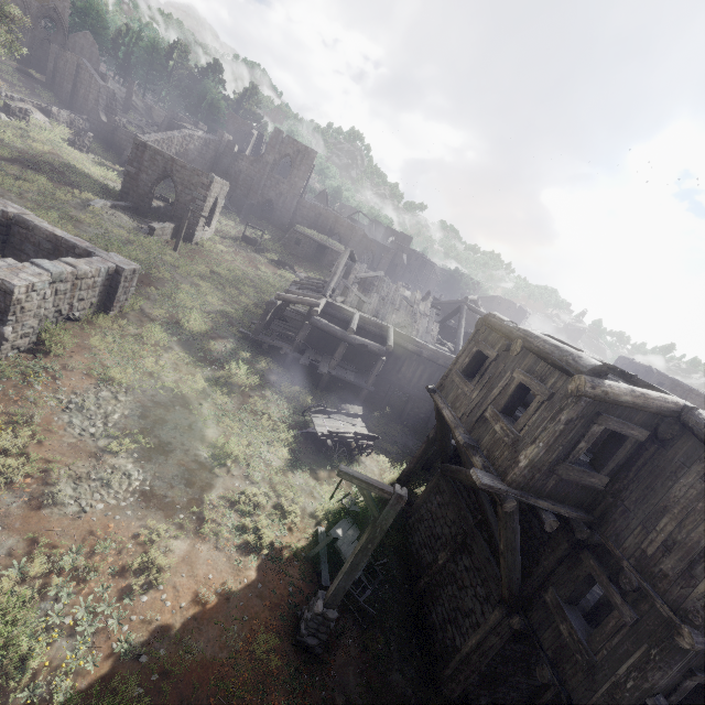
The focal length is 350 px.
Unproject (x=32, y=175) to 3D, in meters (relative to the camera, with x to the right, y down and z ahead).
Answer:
(-19.57, -10.81, 21.56)

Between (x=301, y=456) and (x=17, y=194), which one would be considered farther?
(x=17, y=194)

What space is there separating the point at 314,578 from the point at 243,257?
3091 centimetres

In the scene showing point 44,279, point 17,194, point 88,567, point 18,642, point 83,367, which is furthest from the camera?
point 17,194

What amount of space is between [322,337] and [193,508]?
43.4ft

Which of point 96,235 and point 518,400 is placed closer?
point 518,400

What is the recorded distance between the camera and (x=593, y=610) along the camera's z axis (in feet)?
29.7

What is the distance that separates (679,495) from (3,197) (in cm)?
2961

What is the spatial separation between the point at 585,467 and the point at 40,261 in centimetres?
1647

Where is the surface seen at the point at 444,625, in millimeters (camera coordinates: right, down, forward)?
(2601, 7710, 9969)

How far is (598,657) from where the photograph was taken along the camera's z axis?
6676 millimetres

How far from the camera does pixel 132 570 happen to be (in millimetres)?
7789

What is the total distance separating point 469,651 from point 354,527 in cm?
472

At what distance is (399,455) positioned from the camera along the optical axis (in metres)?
18.8

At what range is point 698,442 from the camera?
6742mm

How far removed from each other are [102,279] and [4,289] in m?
4.45

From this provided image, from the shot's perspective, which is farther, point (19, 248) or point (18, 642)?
point (19, 248)

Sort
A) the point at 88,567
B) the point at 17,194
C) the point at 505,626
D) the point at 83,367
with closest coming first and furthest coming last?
1. the point at 88,567
2. the point at 505,626
3. the point at 83,367
4. the point at 17,194

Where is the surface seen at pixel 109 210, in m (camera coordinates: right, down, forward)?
(-16.06, -9.36, 23.31)

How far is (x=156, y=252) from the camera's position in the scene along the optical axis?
22406mm

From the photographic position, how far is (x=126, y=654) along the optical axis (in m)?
6.66

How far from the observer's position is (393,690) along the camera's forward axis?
8.74 m

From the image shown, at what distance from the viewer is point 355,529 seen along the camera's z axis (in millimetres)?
12234
